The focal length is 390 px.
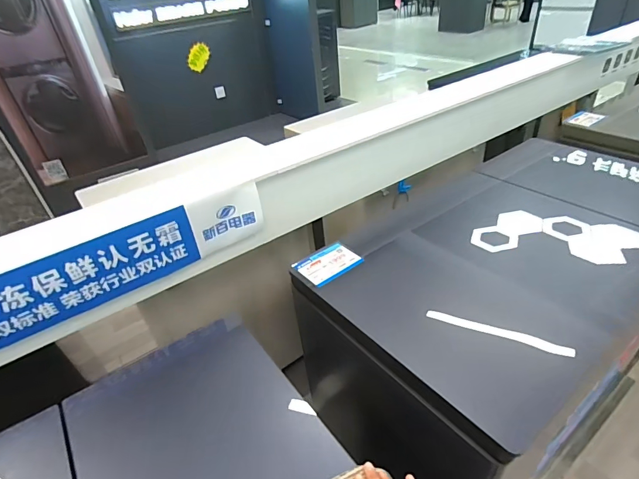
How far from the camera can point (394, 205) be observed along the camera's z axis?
169.6cm

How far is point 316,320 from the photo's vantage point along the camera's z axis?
40.53 inches

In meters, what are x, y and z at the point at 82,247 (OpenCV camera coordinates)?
(-0.451, 0.017, 0.747)

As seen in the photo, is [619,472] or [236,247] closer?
[236,247]

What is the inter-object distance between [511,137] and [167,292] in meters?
1.832

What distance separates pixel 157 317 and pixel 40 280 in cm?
58.2

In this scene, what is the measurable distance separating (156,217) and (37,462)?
0.600m

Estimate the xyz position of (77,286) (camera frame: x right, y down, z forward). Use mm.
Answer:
(-480, 97, 774)

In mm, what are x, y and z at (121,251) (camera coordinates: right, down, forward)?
(-400, 26, 791)

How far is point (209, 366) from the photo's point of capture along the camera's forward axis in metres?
1.019

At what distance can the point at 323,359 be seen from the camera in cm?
112.1

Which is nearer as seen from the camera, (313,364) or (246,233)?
(246,233)

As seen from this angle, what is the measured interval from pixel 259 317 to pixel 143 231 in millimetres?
764

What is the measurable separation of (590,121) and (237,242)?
1.533 meters

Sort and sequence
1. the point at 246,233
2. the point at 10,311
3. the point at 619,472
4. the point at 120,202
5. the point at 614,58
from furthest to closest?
the point at 614,58
the point at 619,472
the point at 120,202
the point at 246,233
the point at 10,311

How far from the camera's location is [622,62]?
6.897 feet

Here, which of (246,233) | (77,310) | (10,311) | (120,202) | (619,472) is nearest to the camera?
(10,311)

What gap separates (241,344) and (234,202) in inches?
16.19

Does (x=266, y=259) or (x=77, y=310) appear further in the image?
(x=266, y=259)

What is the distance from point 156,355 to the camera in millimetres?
952

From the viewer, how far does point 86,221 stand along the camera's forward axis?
1.063m

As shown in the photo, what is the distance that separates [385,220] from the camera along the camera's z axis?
1.701 meters

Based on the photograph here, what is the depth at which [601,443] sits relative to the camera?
143.3cm
